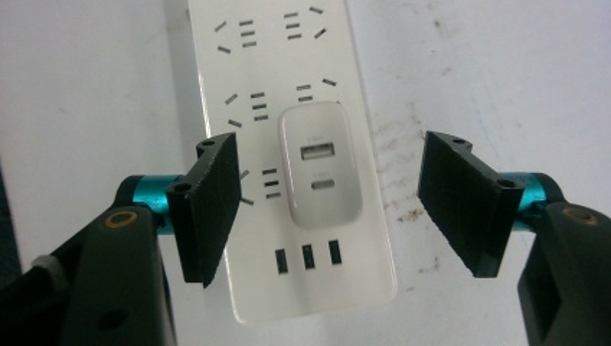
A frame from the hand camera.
**Question:** Looking at this photo, what's the depth of the white USB charger at (322, 169)?
**Answer:** 165 millimetres

**Question:** Distance of the point at (163, 92) from camera < 100 millimetres?
**Answer:** no

**Question:** Could you check if the strip at (267, 58) is closer to the camera than 100 millimetres?
**Answer:** no

**Question:** Would you say the point at (162, 120) is behind the point at (309, 45), depth-wise, from the camera's view?
**Answer:** yes

